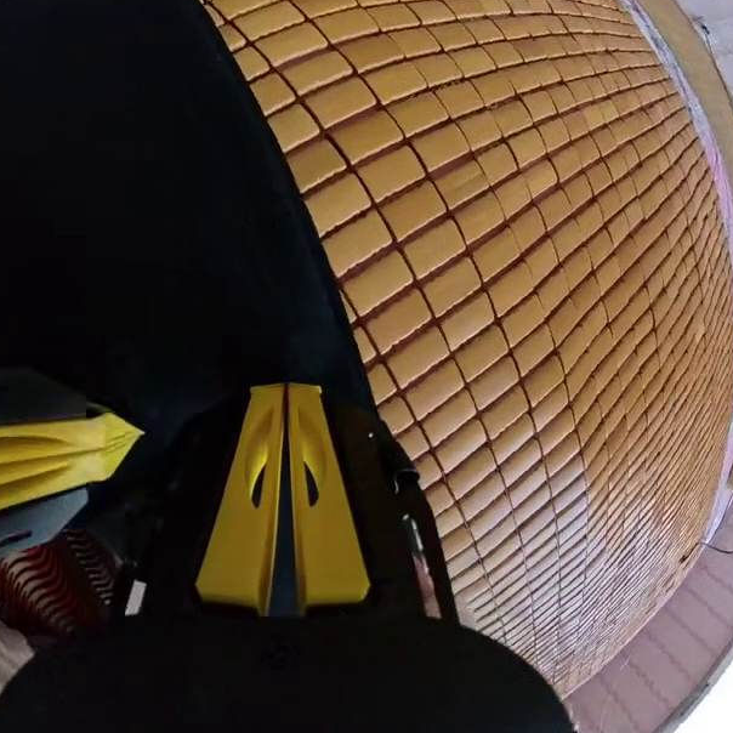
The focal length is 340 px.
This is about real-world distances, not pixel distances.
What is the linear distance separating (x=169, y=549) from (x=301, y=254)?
0.151 meters

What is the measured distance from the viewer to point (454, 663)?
0.142ft

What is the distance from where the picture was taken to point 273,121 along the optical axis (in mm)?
158

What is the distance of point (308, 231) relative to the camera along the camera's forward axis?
0.559 ft

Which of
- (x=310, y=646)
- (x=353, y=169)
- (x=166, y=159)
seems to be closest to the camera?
(x=310, y=646)

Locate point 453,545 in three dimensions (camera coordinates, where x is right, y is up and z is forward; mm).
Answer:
(78, -145, 262)

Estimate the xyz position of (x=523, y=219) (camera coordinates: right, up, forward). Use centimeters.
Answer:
(11.9, 10.6, 23.0)

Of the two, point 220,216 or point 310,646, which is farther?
point 220,216

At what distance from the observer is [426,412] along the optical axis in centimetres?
22.4

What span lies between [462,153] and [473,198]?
3.1 centimetres

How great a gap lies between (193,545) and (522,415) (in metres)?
0.256

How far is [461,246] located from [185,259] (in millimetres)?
164

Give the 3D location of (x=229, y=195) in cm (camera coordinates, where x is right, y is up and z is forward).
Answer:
(-6.5, 8.8, 15.3)

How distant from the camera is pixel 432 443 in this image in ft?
0.758

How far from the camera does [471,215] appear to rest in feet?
0.692

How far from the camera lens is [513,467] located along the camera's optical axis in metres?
0.267

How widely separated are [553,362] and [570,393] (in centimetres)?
4.0

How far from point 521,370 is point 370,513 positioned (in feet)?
0.693

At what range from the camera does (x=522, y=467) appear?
27.1 centimetres

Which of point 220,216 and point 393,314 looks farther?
point 393,314

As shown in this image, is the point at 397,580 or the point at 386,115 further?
the point at 386,115

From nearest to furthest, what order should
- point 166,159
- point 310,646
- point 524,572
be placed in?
point 310,646
point 166,159
point 524,572

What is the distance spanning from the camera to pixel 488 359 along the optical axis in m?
0.235
